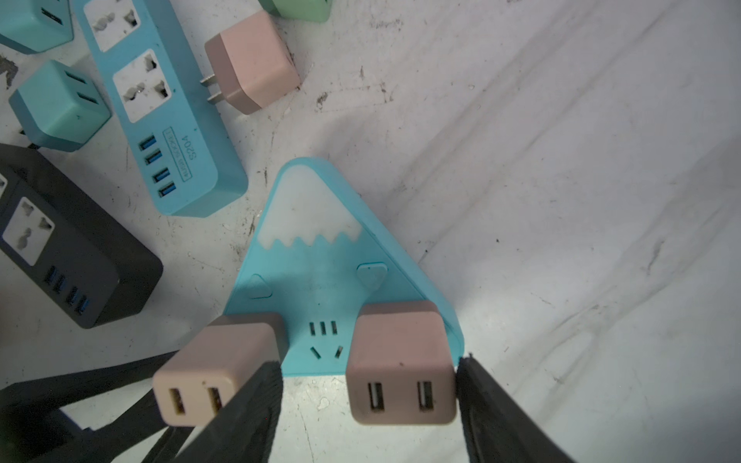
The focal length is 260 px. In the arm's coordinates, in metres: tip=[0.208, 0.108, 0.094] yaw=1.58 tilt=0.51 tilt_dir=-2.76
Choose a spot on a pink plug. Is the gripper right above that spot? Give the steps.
Pink plug: at (401, 361)
Going straight down, the gripper lands at: (363, 371)
Offset right in the image ≈ 0.014 m
Offset up in the image ≈ 0.004 m
Image right, in the arm's axes = (cos(yaw), sin(yaw)) = (cos(1.58), sin(1.58)) = (-0.009, 1.000)
Image up, in the arm's axes = (-sin(yaw), cos(yaw)) = (-1.000, -0.009)
Move = offset right × image right + offset up × image up = 0.014 × (-0.009, 1.000) + 0.004 × (-1.000, -0.009) = (-0.004, 0.014) m
Goal = tip + move = (0.208, 0.108) + (-0.004, 0.014) = (0.204, 0.122) m
Distance to move = √((-0.004)² + 0.014²) = 0.015 m
Lined up (within 0.02 m)? 0.015 < 0.02, so yes
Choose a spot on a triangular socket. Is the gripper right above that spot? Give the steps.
Triangular socket: at (320, 277)
Going straight down, the gripper lands at: (363, 371)
Offset right in the image ≈ -0.031 m
Offset up in the image ≈ 0.024 m
Image right, in the arm's axes = (cos(yaw), sin(yaw)) = (cos(1.58), sin(1.58)) = (-0.009, 1.000)
Image up, in the arm's axes = (-sin(yaw), cos(yaw)) = (-1.000, -0.009)
Move = offset right × image right + offset up × image up = -0.031 × (-0.009, 1.000) + 0.024 × (-1.000, -0.009) = (-0.024, -0.031) m
Goal = tip + move = (0.208, 0.108) + (-0.024, -0.031) = (0.184, 0.077) m
Distance to move = √((-0.024)² + (-0.031)²) = 0.039 m
Lined up (within 0.02 m)? 0.039 ≥ 0.02, so no
